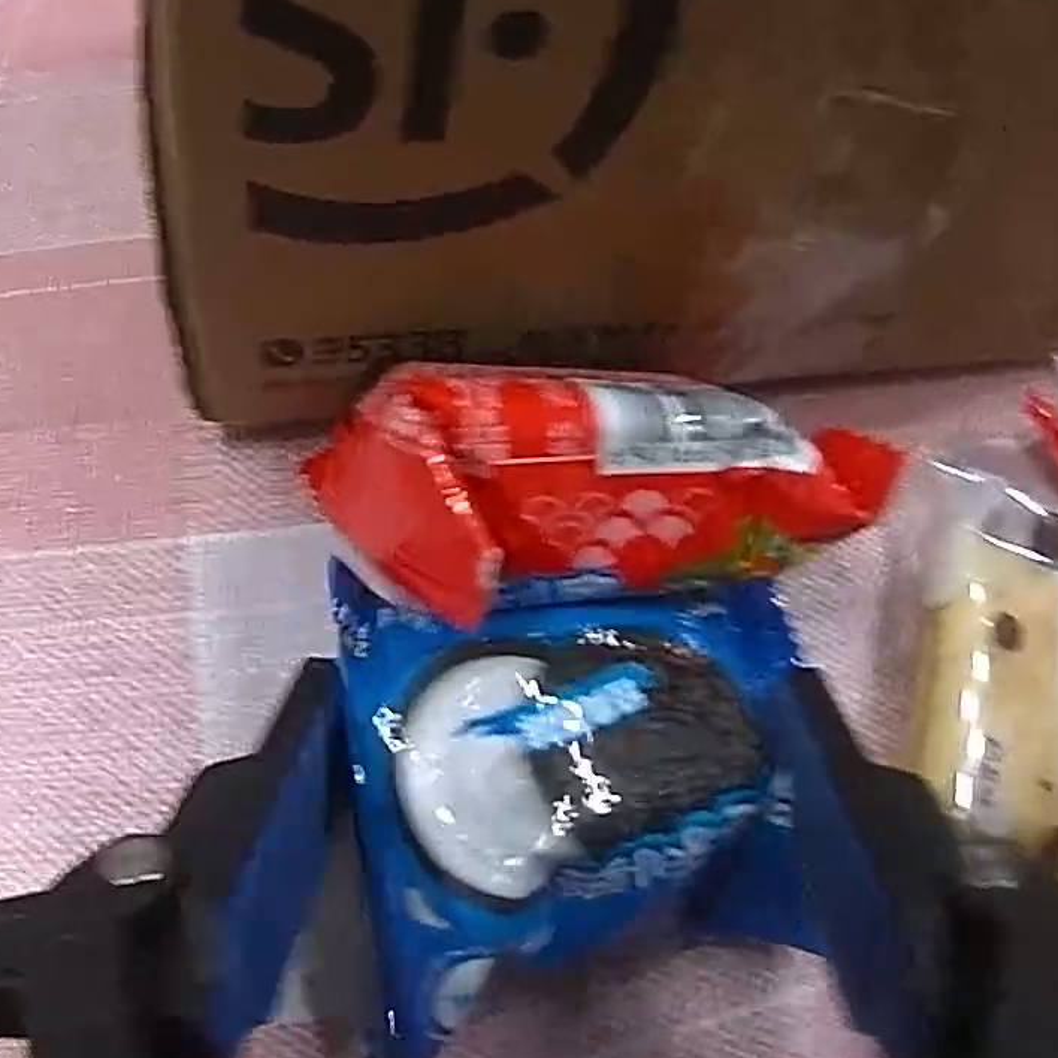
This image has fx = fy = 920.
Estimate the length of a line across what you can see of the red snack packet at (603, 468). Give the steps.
Physical size ≈ 3.0 cm
Opposite edges: (597, 587), (608, 376)
Size in the image = sqrt((608 - 597)^2 + (587 - 376)^2) = 211 px
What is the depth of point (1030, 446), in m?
0.209
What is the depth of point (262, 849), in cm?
8.0
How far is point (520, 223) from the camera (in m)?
0.138
